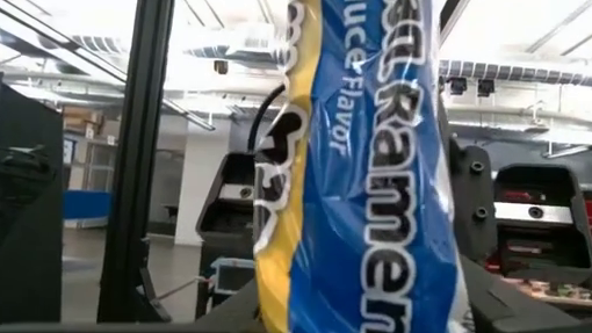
Question: How far into the scene is the packet at column 366, row 193, counting from the camera?
Answer: Its depth is about 5.7 centimeters.

Question: Distance from the packet at column 366, row 193 to the surface at column 460, row 48?
Answer: About 445.8 centimeters, straight-line.

Question: Say the depth of the surface at column 460, row 48.
Answer: Approximately 395.3 centimeters.

Question: Estimate the camera's range to the surface at column 315, row 150.
Answer: That's 6.2 centimeters.

Question: For this image, is the surface at column 584, row 50 less than 200 centimeters away from the camera?
Answer: no

Question: Give an estimate of the distance between the surface at column 127, row 250 and the surface at column 163, row 60.
Answer: Close to 24.1 centimeters.

Question: Compared with the surface at column 527, row 310, is the surface at column 163, row 60 closer to the camera?
Answer: no

